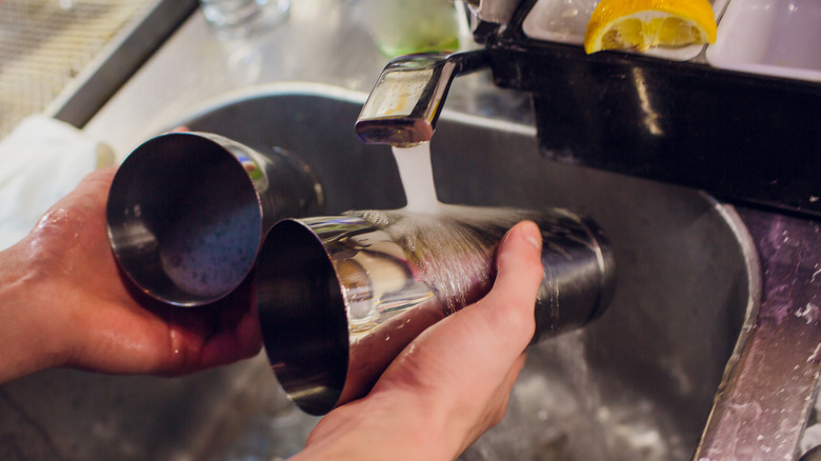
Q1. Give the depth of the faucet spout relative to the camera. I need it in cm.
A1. Close to 37.7 centimetres.

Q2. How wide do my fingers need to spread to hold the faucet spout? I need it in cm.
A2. 3.7 centimetres

